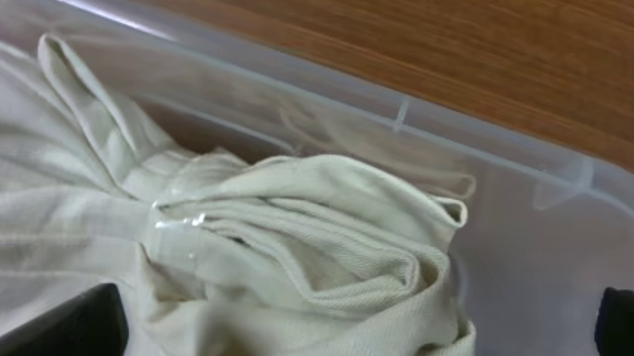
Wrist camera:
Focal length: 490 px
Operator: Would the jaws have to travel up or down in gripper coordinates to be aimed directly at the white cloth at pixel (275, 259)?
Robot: It's down in the gripper's frame.
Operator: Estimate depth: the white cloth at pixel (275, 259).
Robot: 18.3 centimetres from the camera.
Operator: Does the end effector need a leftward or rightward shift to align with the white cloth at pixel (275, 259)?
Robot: Left, no doubt.
